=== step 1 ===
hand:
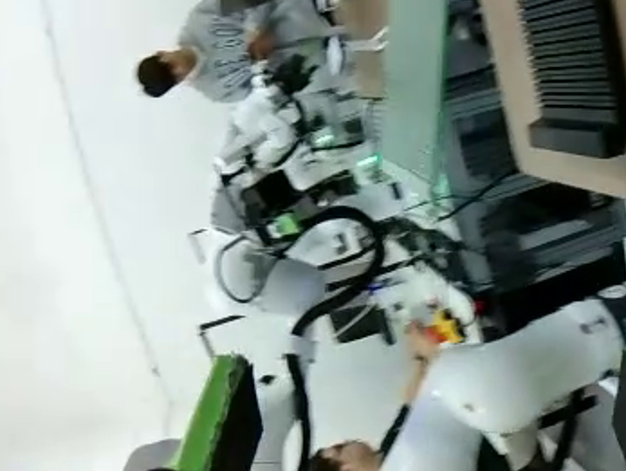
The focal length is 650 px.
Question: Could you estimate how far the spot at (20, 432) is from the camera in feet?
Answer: Estimated at 14.9 ft.

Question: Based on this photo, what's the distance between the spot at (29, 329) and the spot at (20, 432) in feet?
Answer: The distance is about 2.8 ft.

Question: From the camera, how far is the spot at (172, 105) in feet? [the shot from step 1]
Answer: It's about 14.6 ft away.

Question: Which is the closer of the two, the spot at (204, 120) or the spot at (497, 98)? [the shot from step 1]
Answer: Looks like the spot at (497, 98).

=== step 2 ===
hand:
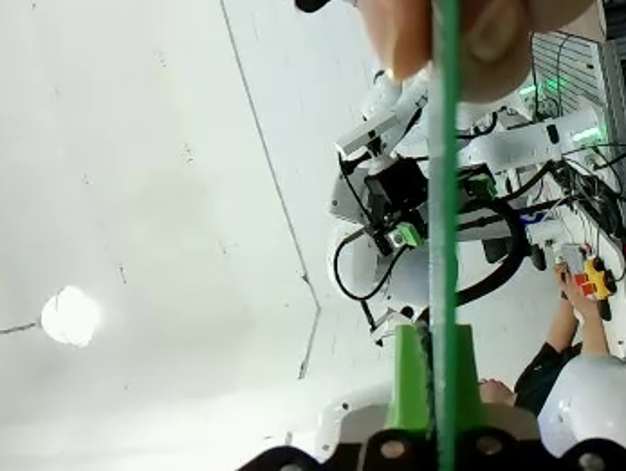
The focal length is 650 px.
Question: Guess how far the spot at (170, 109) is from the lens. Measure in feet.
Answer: 14.8 ft, roughly.

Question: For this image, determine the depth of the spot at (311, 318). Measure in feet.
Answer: It's 16.6 ft away.

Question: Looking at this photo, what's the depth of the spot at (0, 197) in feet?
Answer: Around 14.9 ft.

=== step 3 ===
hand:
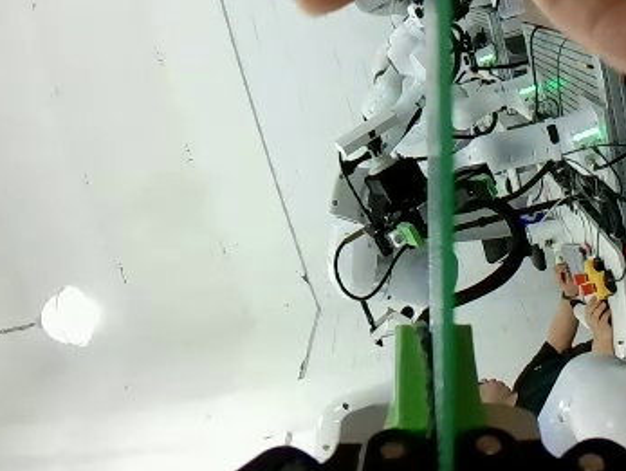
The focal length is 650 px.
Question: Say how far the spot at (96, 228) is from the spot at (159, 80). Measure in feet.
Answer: ~4.0 ft

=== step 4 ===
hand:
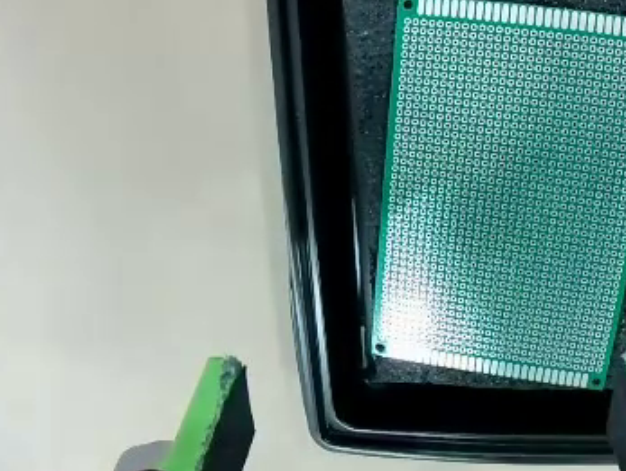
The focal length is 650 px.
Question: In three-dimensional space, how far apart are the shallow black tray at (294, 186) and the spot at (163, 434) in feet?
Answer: Estimated: 0.5 ft.

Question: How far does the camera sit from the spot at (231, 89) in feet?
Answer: Approximately 0.7 ft.

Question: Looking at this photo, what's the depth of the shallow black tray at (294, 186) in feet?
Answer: About 0.7 ft from the camera.

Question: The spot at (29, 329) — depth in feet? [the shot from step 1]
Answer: Its depth is about 14.7 ft.

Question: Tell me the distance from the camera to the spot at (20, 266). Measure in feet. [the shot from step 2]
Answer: Looks like 15.5 ft.

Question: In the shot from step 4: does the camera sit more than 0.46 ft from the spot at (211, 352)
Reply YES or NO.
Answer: YES

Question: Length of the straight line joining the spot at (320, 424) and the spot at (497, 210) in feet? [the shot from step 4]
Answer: Somewhere around 0.3 ft.

